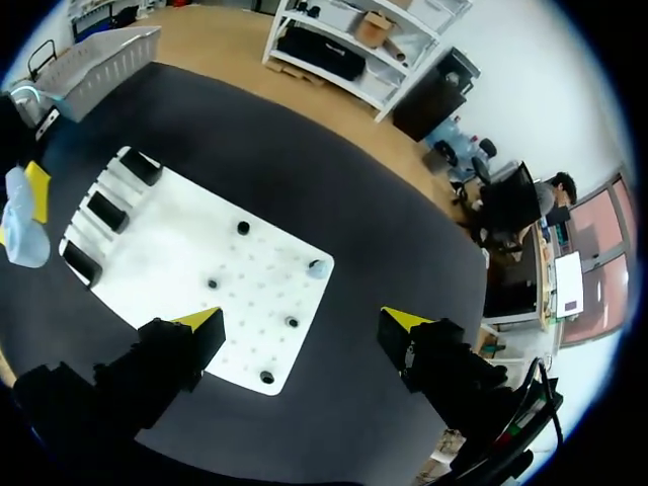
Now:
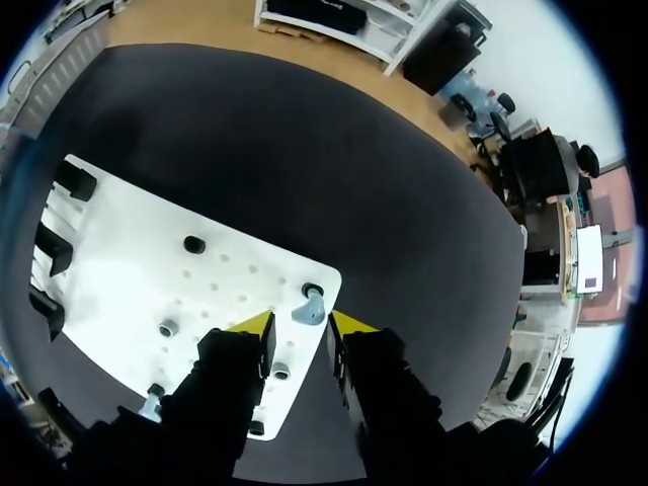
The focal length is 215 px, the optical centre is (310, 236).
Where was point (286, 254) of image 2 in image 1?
[300, 242]
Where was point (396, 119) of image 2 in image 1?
[375, 164]
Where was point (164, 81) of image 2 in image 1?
[214, 112]
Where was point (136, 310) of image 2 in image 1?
[184, 270]
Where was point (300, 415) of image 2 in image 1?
[300, 371]
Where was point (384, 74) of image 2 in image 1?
[374, 120]
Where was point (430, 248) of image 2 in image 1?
[396, 253]
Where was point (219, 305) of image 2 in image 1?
[252, 270]
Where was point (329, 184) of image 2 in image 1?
[328, 204]
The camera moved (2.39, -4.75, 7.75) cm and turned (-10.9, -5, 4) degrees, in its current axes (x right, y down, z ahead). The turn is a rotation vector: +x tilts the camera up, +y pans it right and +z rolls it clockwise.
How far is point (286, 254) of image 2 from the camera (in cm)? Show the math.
In image 1: (300, 242)
Lens distortion: small
Corrected for the turn = (300, 242) rotated by (10.9, 5, -4) degrees = (318, 201)
Disparity in y = 201 - 254 = -53 px
Pixels from centre = 201 - 236 = -35 px
Depth = (focal length × move down - pixels from centre × move ahead) / disparity = (215 × (-4.75) - (-35) × 7.75) / (-53) = (-1021.25 - (-271.25)) / (-53) = -750 / (-53) = 14.2 cm
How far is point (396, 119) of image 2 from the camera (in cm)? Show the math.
In image 1: (375, 164)
Lens distortion: too large to triangulate
Estimated depth ≈ 19.1 cm
